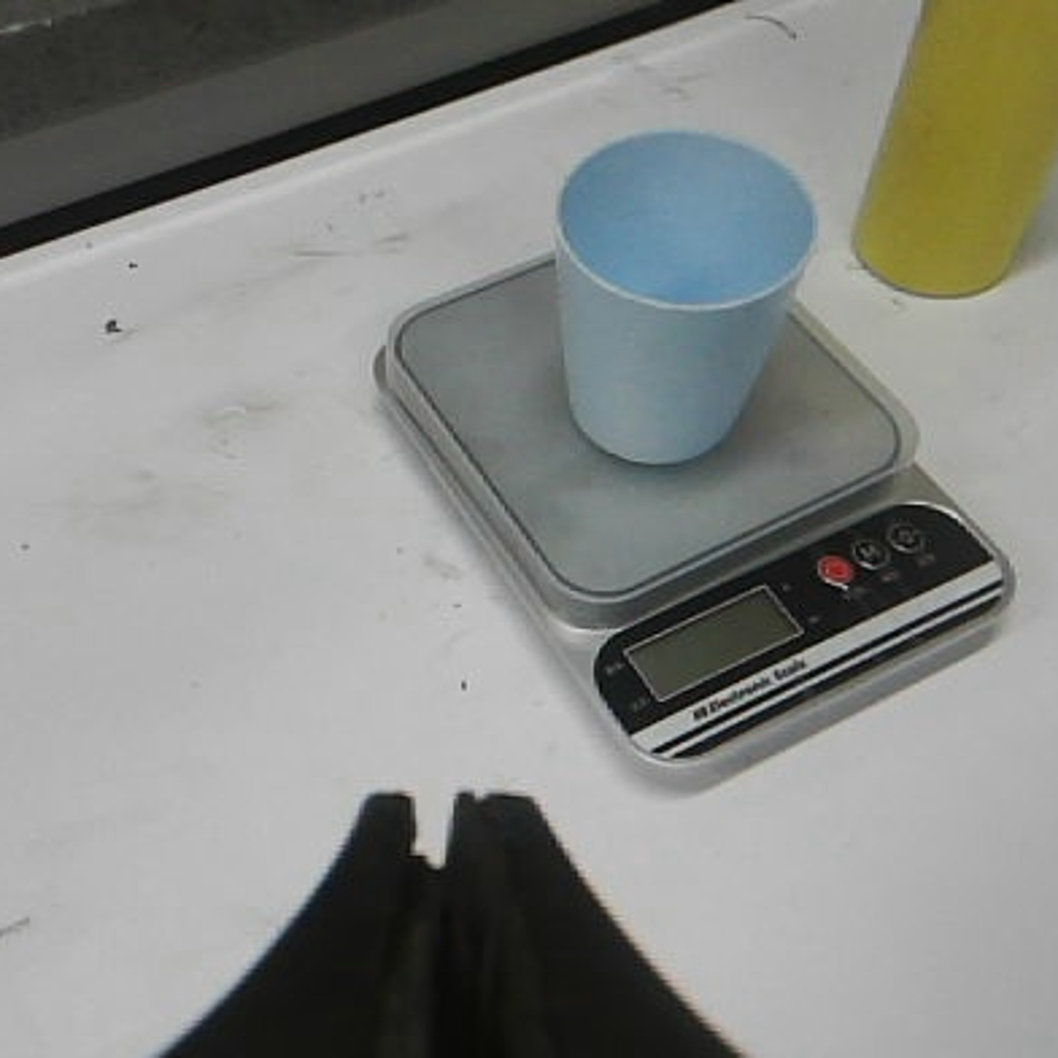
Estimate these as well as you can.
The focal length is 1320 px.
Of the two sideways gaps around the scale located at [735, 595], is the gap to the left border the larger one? yes
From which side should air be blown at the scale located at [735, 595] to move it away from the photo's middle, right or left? left
